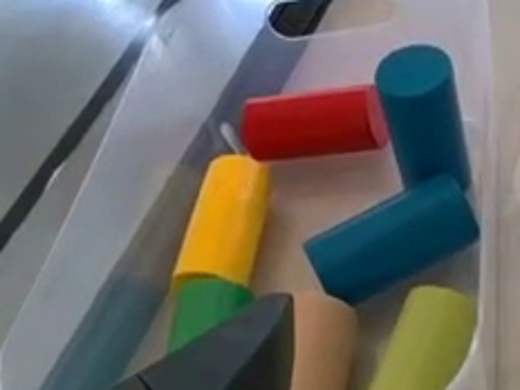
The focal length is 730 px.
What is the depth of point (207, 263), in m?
0.280
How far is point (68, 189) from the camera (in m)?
1.842
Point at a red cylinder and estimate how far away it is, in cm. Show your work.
Pixel: (310, 124)
Opposite edges: (310, 91), (317, 156)
Apparent size = sqrt((317 - 310)^2 + (156 - 91)^2) = 65 px
Actual size: about 2.9 cm
Distance from the camera = focal length * actual size / apparent size = 730 * 2.9 / 65 = 32.6 cm
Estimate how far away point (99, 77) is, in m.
2.138
